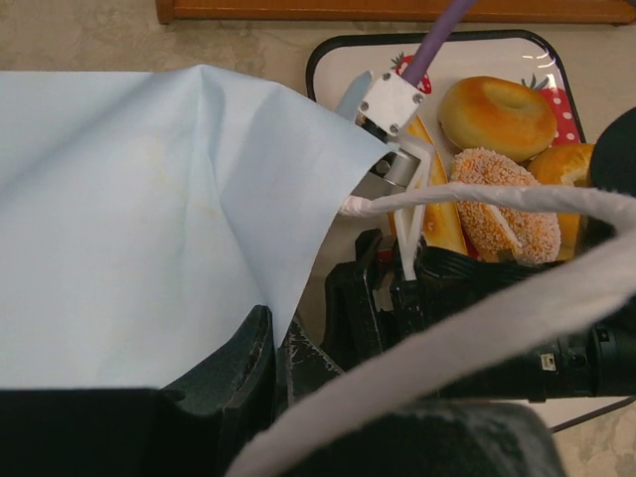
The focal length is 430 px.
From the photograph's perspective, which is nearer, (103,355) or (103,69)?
(103,355)

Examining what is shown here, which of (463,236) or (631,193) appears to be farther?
(463,236)

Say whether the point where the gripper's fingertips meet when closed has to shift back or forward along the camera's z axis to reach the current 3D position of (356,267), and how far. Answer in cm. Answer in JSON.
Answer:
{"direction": "forward", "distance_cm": 2.9}

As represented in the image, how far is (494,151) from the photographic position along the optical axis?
1.105 ft

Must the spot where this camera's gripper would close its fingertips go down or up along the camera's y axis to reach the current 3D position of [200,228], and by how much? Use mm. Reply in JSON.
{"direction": "up", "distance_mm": 31}

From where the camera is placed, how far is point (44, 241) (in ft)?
0.764

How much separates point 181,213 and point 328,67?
0.653 ft

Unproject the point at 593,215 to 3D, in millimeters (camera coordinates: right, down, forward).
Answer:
(69, -6, 110)

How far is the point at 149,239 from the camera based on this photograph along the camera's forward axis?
0.770ft

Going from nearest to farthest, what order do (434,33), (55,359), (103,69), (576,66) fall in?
(434,33) < (55,359) < (103,69) < (576,66)

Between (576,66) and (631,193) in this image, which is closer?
(631,193)

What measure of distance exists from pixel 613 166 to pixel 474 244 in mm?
229

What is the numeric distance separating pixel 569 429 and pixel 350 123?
36.3 centimetres

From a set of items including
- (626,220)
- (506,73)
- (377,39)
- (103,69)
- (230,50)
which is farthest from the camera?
(506,73)

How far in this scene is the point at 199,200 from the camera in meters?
0.232

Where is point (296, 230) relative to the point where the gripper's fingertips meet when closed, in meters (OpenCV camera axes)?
(0.006, -0.028, 0.003)

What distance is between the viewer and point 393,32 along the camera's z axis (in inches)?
15.35

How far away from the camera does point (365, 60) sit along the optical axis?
1.222ft

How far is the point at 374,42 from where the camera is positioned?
1.232 ft

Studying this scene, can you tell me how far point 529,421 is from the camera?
3.3 cm

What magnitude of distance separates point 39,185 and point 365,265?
19.4 centimetres

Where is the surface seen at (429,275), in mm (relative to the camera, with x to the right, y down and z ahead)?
(46, 15, 179)

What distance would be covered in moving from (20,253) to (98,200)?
5.3cm

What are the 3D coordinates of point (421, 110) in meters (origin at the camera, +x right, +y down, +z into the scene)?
(0.091, -0.113, 0.382)

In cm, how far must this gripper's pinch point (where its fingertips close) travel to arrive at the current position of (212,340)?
9.4

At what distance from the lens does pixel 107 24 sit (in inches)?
12.55
